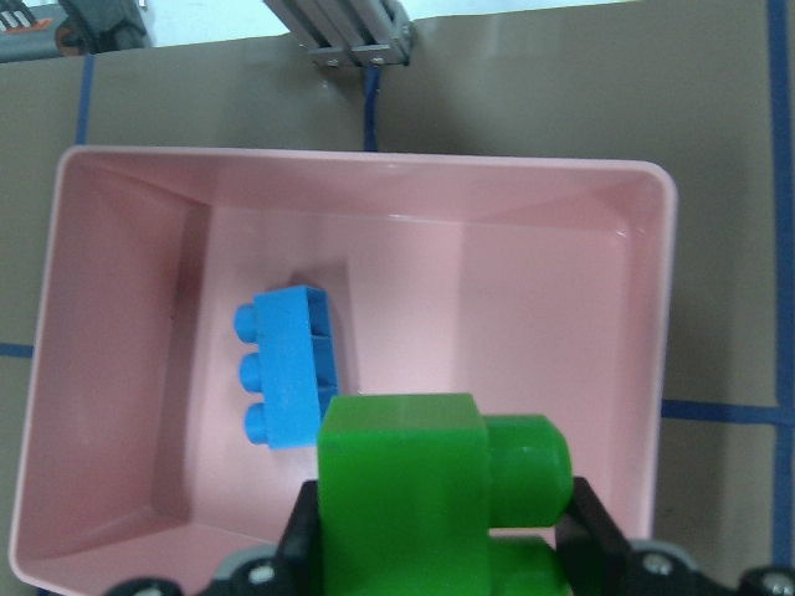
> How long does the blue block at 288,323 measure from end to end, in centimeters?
It measures roughly 9.3 cm.
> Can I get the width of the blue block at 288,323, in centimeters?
6.1 cm wide.
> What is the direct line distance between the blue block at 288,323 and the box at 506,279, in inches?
Approximately 5.3 in.
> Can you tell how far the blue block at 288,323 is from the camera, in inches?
Estimated at 13.7 in.
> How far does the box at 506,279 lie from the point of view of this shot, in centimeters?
Maybe 34.8 cm.
